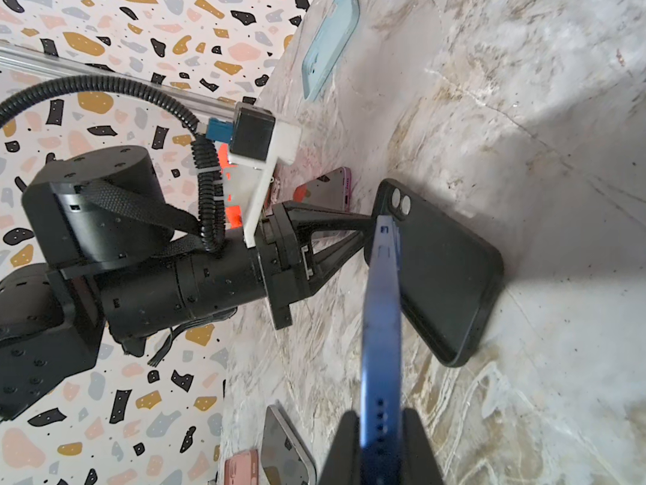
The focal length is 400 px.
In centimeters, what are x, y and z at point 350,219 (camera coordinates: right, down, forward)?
(2.5, -1.9, 33.6)

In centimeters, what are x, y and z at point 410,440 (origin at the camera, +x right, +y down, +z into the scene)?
(1.8, 3.7, 8.3)

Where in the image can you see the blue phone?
[383, 330]

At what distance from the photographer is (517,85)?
0.726 feet

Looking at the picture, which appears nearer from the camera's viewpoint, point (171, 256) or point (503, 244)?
point (503, 244)

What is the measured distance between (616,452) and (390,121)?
0.277 meters

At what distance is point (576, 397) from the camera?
0.178 m

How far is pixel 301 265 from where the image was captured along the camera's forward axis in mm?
301

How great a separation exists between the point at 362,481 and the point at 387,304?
0.030 m

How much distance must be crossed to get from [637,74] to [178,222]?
0.907 feet

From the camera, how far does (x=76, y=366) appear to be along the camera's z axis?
293 millimetres

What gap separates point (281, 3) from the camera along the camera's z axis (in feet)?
2.239

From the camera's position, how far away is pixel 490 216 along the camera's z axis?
0.235 m

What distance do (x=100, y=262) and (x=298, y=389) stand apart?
0.278m

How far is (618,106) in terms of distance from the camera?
165 millimetres

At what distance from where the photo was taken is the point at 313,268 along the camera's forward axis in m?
0.328

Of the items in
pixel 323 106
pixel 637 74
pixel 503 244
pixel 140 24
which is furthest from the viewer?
pixel 140 24
